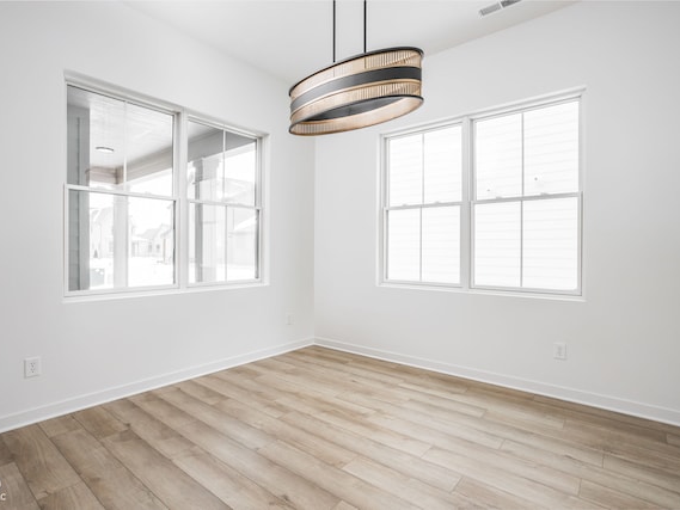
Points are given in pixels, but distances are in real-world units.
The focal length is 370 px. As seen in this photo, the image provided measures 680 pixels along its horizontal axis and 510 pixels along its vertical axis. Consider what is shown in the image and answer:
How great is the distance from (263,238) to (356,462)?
8.86 ft

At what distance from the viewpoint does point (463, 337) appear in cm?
355

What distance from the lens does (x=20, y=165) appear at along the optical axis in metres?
2.47

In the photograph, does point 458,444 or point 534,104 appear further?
point 534,104

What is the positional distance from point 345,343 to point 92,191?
2.97 meters

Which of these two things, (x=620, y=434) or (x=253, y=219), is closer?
(x=620, y=434)

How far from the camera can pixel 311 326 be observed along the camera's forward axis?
15.5 ft

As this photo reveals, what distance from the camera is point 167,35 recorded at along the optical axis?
324 cm

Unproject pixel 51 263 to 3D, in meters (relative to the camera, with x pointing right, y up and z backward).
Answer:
(-2.04, -0.06, -2.60)

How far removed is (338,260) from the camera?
450 cm

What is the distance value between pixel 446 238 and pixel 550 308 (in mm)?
1123

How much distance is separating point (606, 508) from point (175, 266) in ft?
11.2

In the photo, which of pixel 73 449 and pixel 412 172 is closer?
pixel 73 449

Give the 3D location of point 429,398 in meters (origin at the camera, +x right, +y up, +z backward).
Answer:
(0.72, -1.16, -3.03)

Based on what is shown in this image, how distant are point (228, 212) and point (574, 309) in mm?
3288

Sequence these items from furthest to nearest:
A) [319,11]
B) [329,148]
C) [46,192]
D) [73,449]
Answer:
1. [329,148]
2. [319,11]
3. [46,192]
4. [73,449]

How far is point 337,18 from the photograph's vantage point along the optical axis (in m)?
3.14

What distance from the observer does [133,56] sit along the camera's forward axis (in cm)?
302

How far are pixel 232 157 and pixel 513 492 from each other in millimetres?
3654

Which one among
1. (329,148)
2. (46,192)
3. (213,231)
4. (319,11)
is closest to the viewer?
(46,192)

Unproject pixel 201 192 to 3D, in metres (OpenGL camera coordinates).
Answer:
(-1.37, 0.61, -3.66)

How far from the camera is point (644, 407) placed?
271cm

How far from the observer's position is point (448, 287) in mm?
3726
